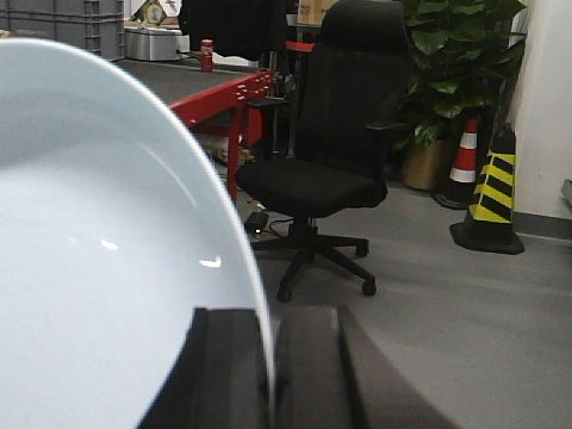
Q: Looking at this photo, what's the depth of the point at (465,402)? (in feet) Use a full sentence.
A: Seen from the camera, the point at (465,402) lies at a depth of 6.0 ft.
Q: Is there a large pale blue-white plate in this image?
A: yep
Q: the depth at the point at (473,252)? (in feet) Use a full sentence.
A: The range from the camera to the point at (473,252) is 9.2 ft.
